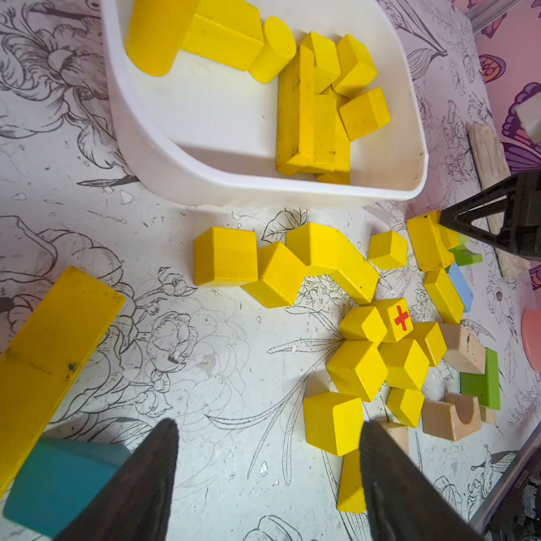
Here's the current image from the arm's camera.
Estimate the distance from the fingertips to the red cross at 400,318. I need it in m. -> about 0.198 metres
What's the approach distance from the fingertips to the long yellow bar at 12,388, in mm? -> about 27 millimetres
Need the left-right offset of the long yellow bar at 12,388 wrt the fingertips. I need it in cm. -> left: 10.6 centimetres
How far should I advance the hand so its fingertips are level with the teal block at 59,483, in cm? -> about 1.3 centimetres
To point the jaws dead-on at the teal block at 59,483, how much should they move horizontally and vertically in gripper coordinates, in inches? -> left: 3.5 inches; down: 1.8 inches
